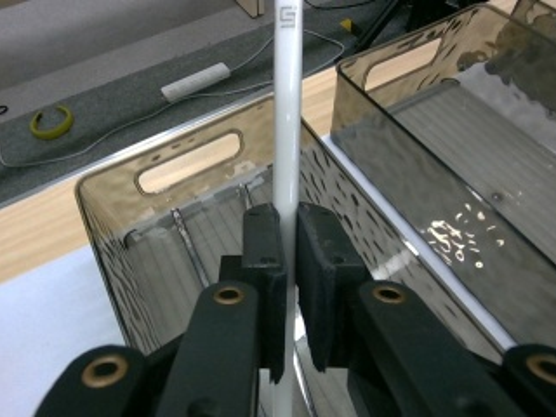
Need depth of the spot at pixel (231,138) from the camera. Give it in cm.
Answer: 28.2 cm
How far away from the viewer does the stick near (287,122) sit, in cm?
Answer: 9.0 cm
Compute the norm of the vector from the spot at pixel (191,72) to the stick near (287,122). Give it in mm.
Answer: 1497 mm
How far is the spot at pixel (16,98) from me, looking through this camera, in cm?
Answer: 140.9 cm
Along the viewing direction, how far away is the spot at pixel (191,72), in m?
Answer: 1.455 m
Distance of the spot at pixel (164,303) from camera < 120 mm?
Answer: No
